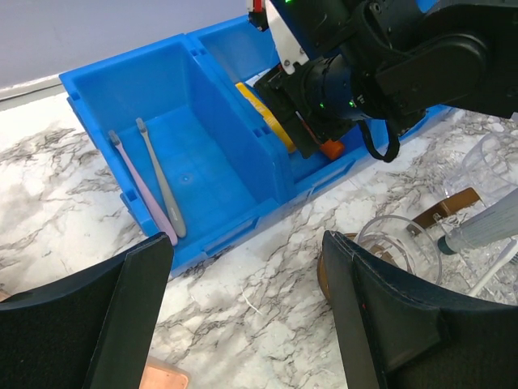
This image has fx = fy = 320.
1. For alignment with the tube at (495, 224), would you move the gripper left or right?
right
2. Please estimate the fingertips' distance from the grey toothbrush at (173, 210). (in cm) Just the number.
26.4
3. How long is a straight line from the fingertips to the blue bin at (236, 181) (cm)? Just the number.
28.4
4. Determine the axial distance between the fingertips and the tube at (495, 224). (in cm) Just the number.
10.9
